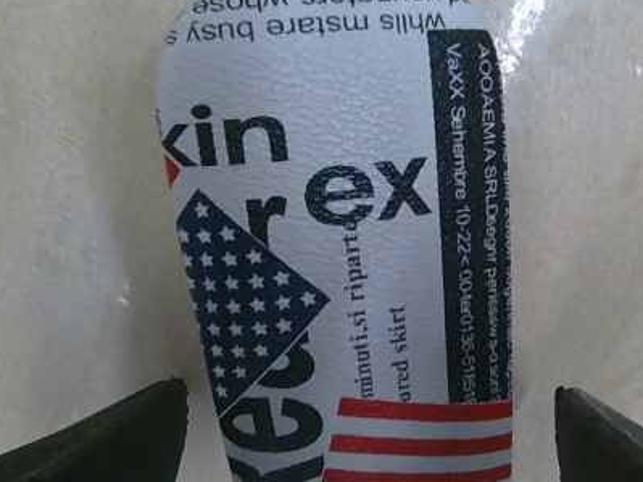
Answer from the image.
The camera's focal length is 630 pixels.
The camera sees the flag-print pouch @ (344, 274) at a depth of 10.7 cm.
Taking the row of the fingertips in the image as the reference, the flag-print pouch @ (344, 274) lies above it.
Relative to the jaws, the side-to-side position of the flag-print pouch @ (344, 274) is 0.2 cm left.
